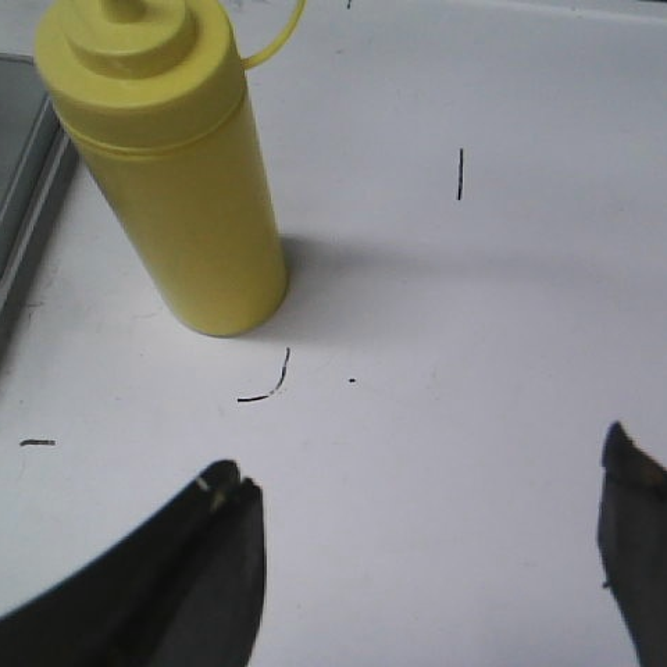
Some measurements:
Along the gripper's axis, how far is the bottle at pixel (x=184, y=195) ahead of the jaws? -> Roughly 0.147 metres.
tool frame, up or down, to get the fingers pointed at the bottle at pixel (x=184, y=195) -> Up.
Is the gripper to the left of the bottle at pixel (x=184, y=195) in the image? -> no
